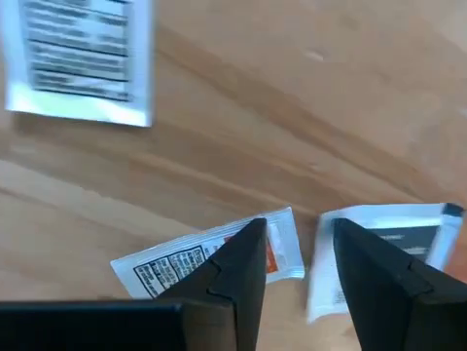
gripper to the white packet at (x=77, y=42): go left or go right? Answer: left
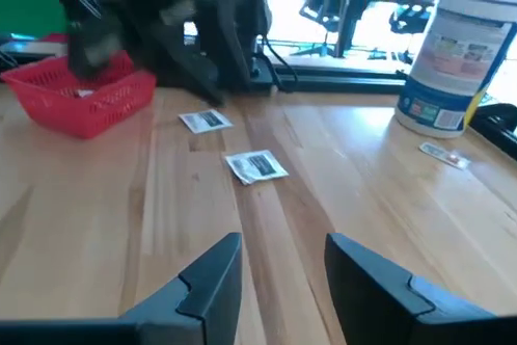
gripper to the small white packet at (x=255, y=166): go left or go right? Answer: left
